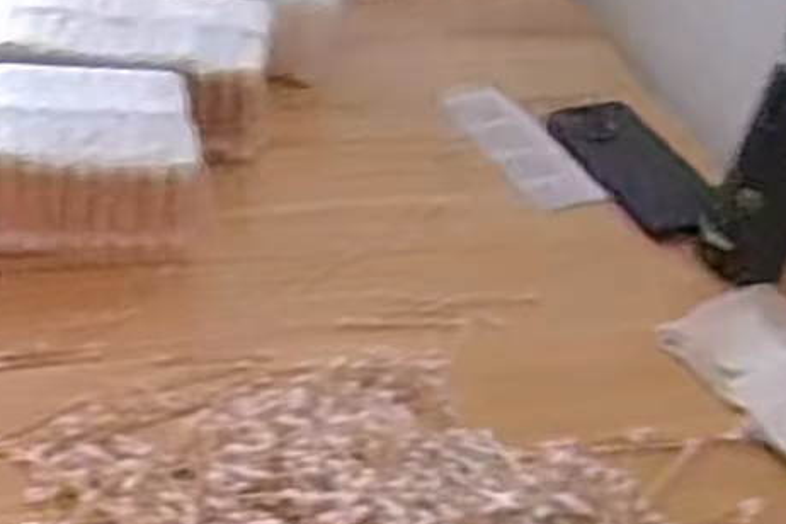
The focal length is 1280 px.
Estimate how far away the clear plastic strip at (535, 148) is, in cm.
95.8
